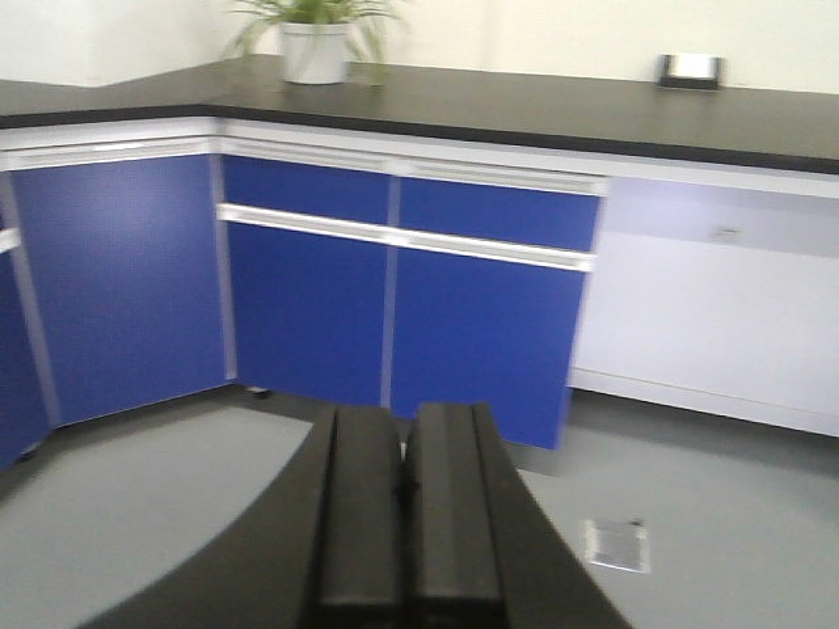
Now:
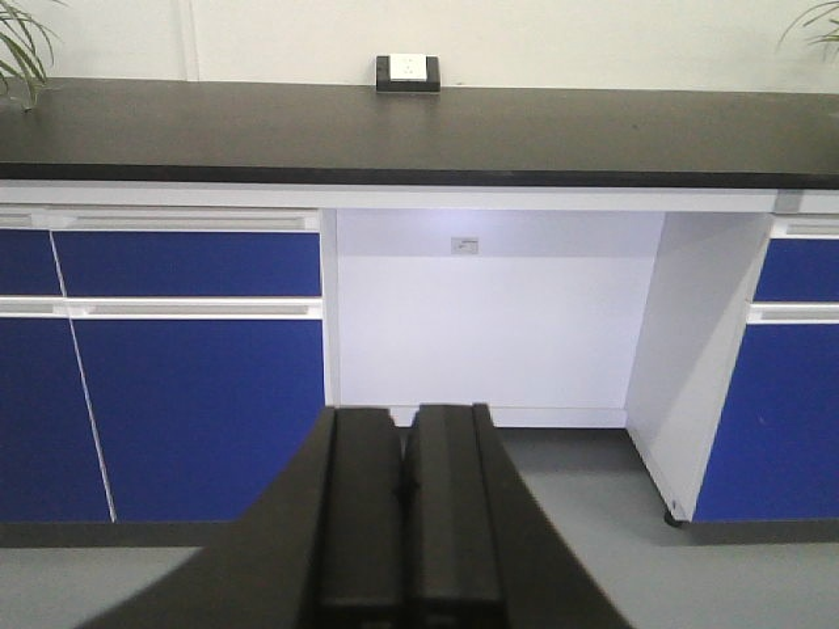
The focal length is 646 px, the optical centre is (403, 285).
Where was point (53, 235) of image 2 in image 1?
[396, 179]
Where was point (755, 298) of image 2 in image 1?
out of view
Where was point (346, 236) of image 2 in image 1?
[610, 214]
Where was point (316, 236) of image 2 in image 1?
[601, 200]
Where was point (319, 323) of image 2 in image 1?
[583, 275]
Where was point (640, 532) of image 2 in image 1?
out of view
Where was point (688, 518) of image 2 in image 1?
out of view
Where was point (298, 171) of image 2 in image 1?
[600, 141]
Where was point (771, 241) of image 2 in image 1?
out of view
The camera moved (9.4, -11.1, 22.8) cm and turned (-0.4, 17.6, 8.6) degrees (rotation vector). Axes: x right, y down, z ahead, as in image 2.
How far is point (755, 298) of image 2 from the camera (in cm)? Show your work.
Match in image 1: out of view, so can't triangulate
Depth ≈ 104.6 cm
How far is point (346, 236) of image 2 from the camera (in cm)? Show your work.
Match in image 1: (610, 214)
Lens distortion: small
Corrected for the turn = (610, 214) rotated by (0.4, -17.6, -8.6) degrees = (393, 198)
Parallax in x = 393 - 346 = 47 px
Pixels from centre = 393 - 403 = -10 px
Depth = (focal length · move right - pixels from centre · move ahead) / parallax = (646 · 9.4 - (-10) · 22.8) / 47 = (6072.4 - (-228)) / 47 = 6300.4 / 47 = 134.1 cm
